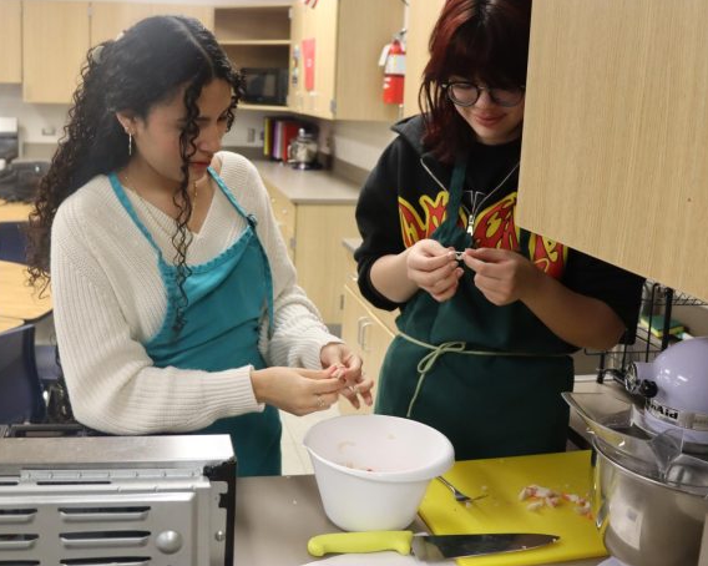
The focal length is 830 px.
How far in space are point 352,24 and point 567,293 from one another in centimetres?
332

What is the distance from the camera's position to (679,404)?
3.27 feet

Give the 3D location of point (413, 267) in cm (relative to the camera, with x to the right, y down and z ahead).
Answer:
(10, -3, 144)

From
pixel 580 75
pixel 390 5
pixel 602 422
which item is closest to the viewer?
pixel 580 75

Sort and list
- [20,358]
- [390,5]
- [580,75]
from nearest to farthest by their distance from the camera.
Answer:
[580,75]
[20,358]
[390,5]

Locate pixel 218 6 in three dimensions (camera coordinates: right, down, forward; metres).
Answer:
(-0.99, -2.02, 6.11)

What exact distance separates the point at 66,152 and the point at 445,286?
69 cm

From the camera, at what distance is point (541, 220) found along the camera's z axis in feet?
3.36

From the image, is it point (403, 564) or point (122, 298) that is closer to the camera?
point (403, 564)

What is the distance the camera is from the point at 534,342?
1.50 meters

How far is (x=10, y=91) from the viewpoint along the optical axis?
20.8ft

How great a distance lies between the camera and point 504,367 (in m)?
1.51

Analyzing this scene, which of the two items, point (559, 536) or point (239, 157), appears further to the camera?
point (239, 157)

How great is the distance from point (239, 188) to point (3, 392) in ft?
4.44

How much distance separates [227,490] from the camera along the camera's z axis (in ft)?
2.83

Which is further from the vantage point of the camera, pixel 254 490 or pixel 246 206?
pixel 246 206

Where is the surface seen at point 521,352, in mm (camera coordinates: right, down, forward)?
(303, 125, 1502)

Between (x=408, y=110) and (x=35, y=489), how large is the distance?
2629 mm

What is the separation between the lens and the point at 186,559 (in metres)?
0.84

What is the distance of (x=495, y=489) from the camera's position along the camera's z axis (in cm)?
133

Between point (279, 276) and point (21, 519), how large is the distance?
869 mm

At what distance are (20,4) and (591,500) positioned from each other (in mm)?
5896

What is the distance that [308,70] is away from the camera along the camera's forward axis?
5266 mm
